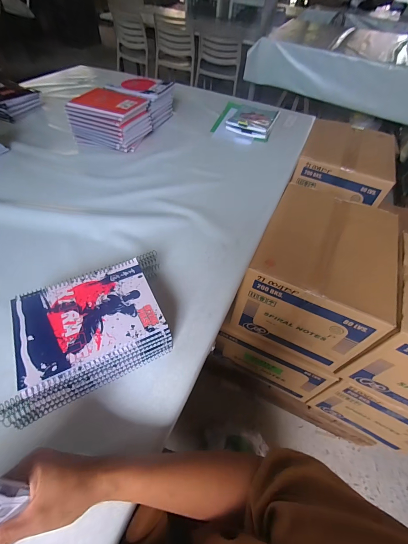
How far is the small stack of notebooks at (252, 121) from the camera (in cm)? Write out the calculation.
Edge pixels: (227, 119), (272, 126)
Real size ≈ 17.6 cm
Size in pixels = √((272 - 227)² + (126 - 119)²) = 46 px
Focal length ≈ 260 px
Depth = focal length × real size / size in pixels = 260 × 17.6 / 46 = 99.5 cm
